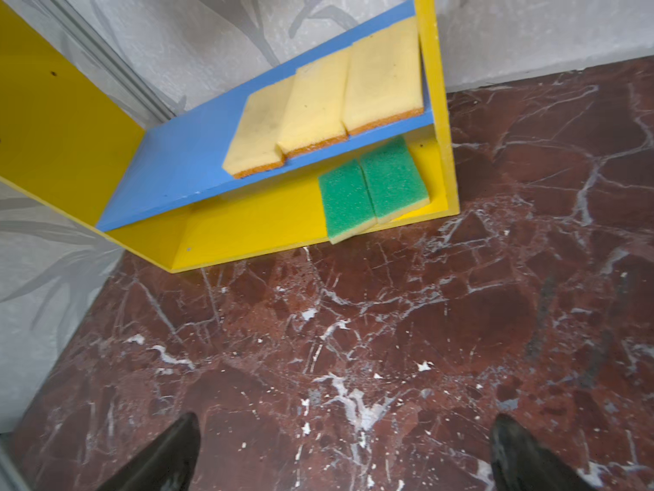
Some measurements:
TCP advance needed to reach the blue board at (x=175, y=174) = 34.7 centimetres
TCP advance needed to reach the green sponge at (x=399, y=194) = 29.9 centimetres
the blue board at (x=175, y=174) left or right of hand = left
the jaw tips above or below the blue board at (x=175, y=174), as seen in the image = below
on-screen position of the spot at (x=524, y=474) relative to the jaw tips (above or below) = below
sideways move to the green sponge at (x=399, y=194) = right: 7.8 centimetres
